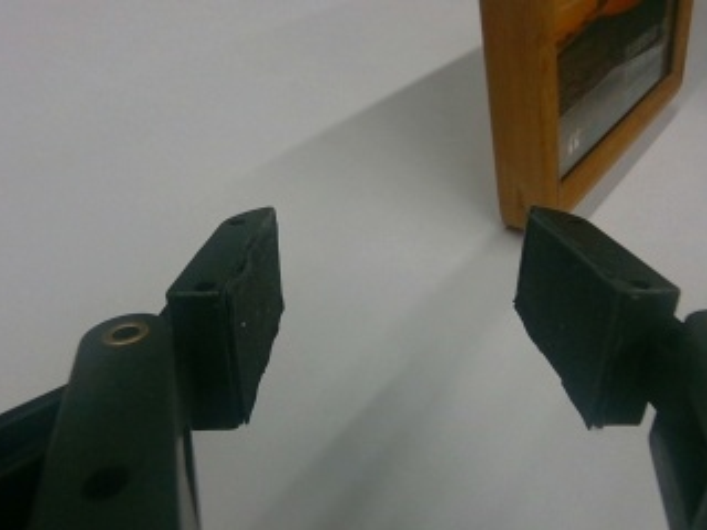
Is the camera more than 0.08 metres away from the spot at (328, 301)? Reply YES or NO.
YES

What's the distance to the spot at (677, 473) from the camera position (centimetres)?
around 6.7 centimetres

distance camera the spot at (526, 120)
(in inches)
around 6.7 inches

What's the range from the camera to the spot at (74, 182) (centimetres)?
around 20.8 centimetres

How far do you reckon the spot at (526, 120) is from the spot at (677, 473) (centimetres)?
around 13.3 centimetres

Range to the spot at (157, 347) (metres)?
around 0.072 metres

